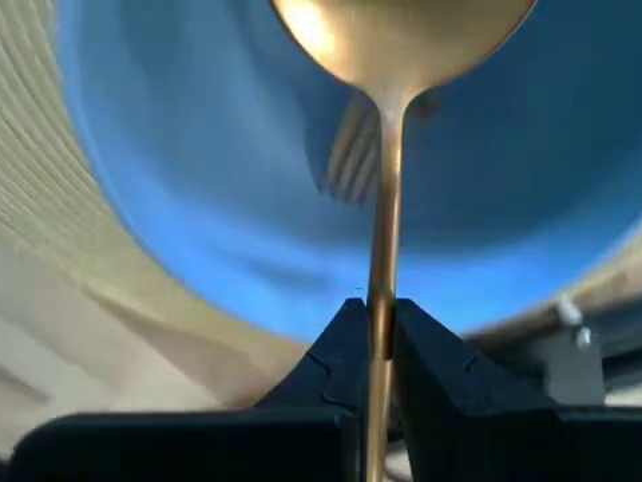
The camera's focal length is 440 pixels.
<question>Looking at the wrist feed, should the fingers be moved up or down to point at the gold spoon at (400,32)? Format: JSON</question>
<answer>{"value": "up"}</answer>
